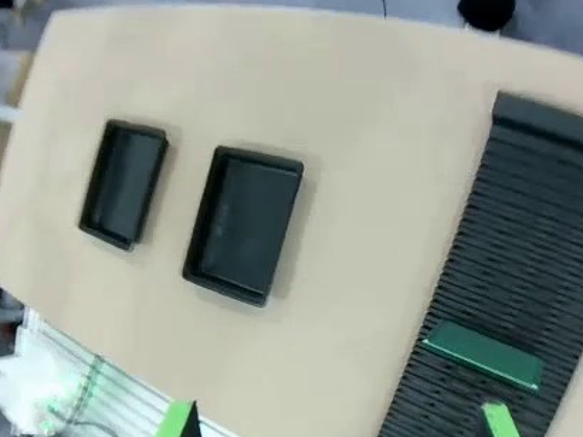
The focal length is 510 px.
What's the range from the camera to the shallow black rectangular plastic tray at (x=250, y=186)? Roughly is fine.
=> About 26 inches from the camera.
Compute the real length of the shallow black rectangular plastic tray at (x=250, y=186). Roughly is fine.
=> Looks like 7 inches.
